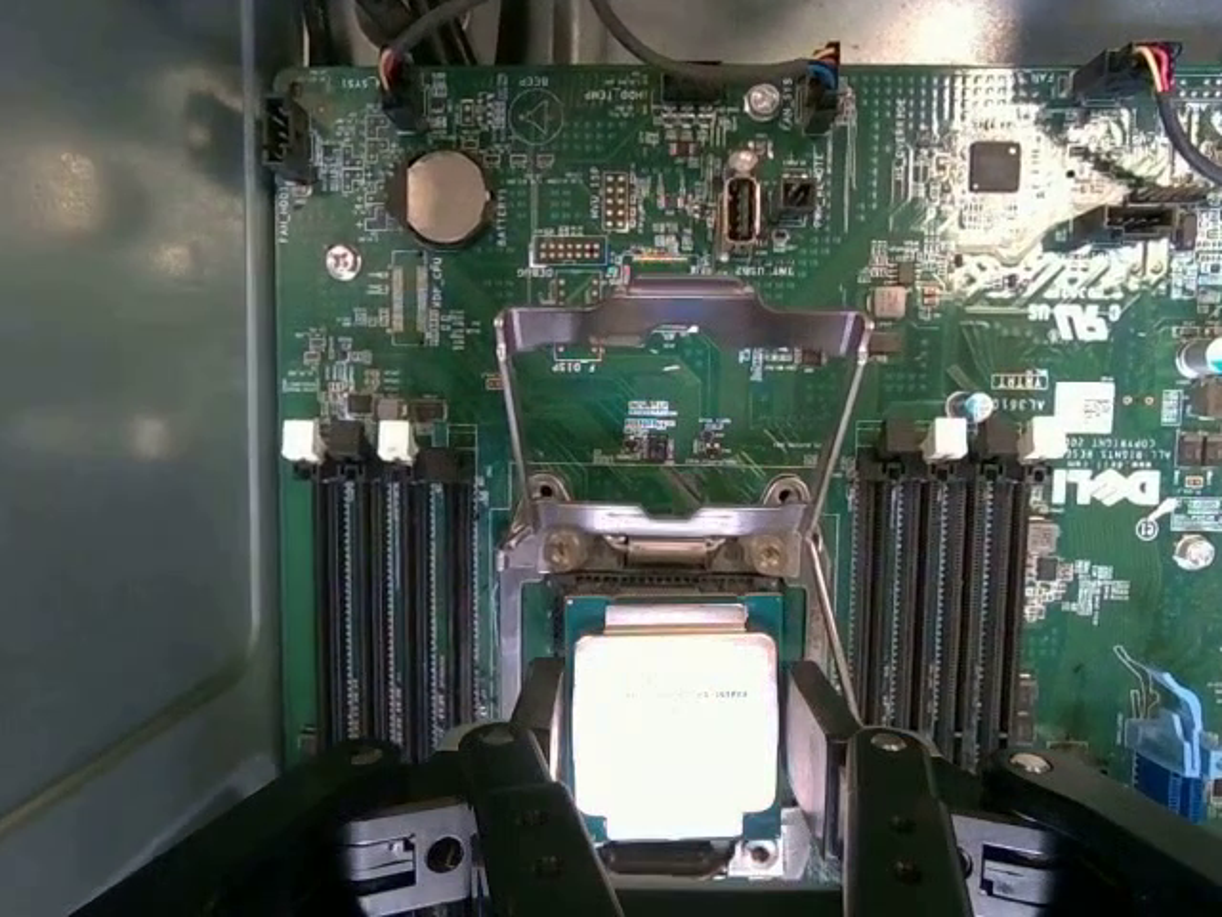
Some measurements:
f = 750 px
Would the chip at (x=995, y=161) make it through a 3 cm-wide passage? Yes or no? -> Yes
What's the as-the-crow-flies distance from the green motherboard at (x=940, y=211) to the chip at (x=995, y=161)? -> 1.6 cm
